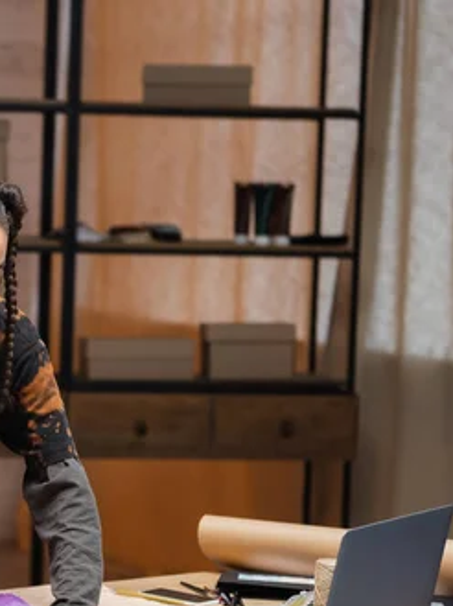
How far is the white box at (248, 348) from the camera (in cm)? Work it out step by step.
Opposite edges: (202, 351), (295, 351)
True size ≈ 26.4 cm
Size in pixels = 295 − 202 = 93 px
Focal length ≈ 2730 px
Distance = focal length × true size ÷ size in pixels = 2730 × 26.4 ÷ 93 = 775.0 cm
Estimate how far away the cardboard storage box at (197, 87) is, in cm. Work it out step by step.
Opposite edges: (142, 83), (252, 85)
True size ≈ 30.4 cm
Size in pixels = √((252 − 142)² + (85 − 83)²) = 110 px
Distance = focal length × true size ÷ size in pixels = 2730 × 30.4 ÷ 110 = 754.5 cm
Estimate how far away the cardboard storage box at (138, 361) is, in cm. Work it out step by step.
Opposite edges: (80, 358), (195, 358)
True size ≈ 32.0 cm
Size in pixels = 195 − 80 = 115 px
Distance = focal length × true size ÷ size in pixels = 2730 × 32.0 ÷ 115 = 759.7 cm
